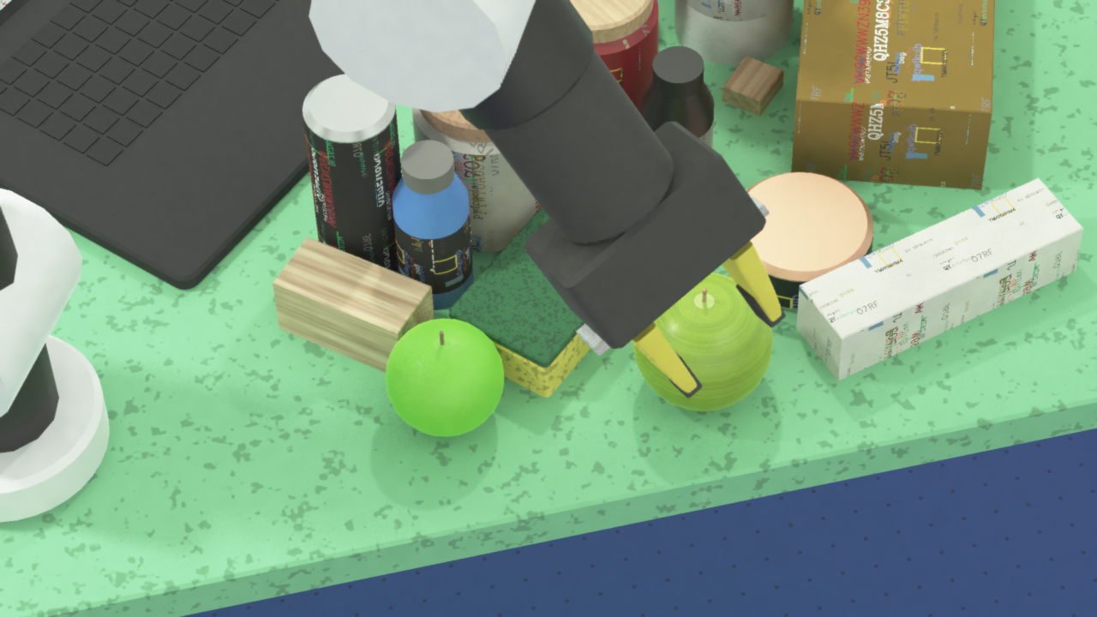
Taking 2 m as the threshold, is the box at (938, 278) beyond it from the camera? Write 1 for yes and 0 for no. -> 0
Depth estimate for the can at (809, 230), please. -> 1.75 m
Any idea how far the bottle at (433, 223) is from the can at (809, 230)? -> 0.22 m
